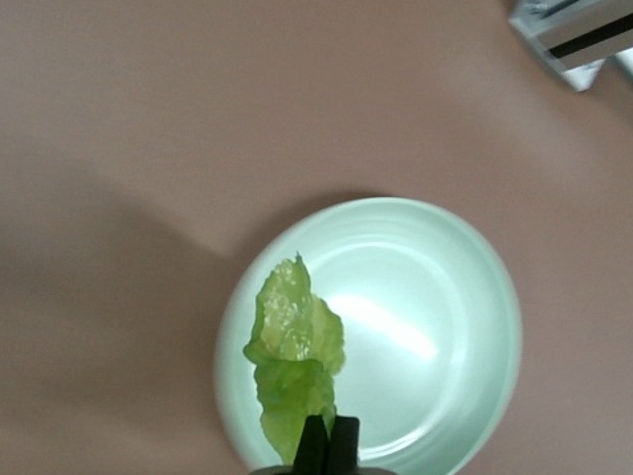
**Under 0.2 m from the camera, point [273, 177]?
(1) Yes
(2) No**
(2)

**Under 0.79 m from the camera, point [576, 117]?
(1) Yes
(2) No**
(1)

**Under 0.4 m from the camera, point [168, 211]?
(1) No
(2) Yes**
(2)

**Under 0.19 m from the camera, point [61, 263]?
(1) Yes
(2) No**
(2)

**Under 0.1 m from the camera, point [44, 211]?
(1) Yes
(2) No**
(2)

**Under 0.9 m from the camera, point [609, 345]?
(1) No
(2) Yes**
(2)

